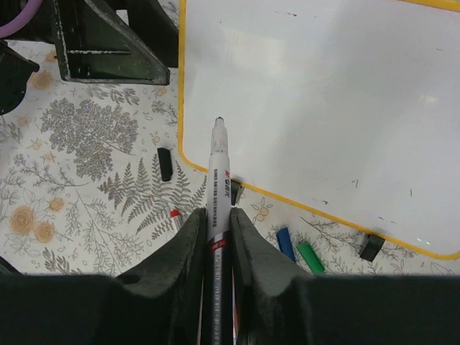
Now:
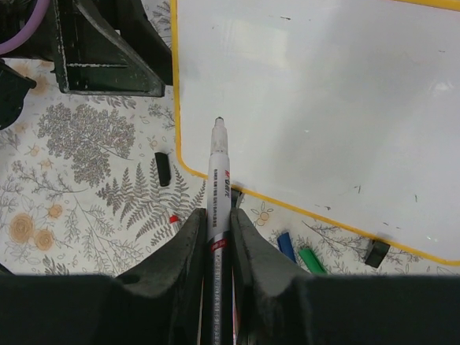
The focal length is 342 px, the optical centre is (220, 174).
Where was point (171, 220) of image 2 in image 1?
[172, 214]
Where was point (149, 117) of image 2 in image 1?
[152, 114]
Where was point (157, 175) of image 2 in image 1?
[159, 170]
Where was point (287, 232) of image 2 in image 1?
[286, 227]
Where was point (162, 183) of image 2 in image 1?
[164, 178]
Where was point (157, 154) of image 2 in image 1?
[159, 150]
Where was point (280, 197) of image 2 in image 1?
[280, 192]
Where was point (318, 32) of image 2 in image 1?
[322, 31]
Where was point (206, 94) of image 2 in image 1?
[211, 89]
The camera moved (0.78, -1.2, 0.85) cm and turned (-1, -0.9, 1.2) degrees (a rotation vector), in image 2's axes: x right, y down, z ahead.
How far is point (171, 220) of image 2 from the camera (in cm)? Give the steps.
Match in image 1: (172, 214)
Lens distortion: small
Corrected for the turn = (172, 214) rotated by (1, 0.9, -1.2) degrees = (178, 209)
Parallax in y = 209 - 220 = -11 px
Pixels from centre = 209 - 174 = 35 px
Depth = (focal length * move down - pixels from centre * move ahead) / parallax = (342 * (-1.2) - 35 * 0.85) / (-11) = (-410.4 - 29.75) / (-11) = -440.15 / (-11) = 40.0 cm
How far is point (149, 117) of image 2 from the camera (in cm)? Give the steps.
Match in image 1: (152, 114)
Lens distortion: small
Corrected for the turn = (152, 114) rotated by (1, 0.9, -1.2) degrees = (156, 109)
Parallax in y = 109 - 117 = -8 px, too small to triangulate
Depth by eye ~ 43.4 cm
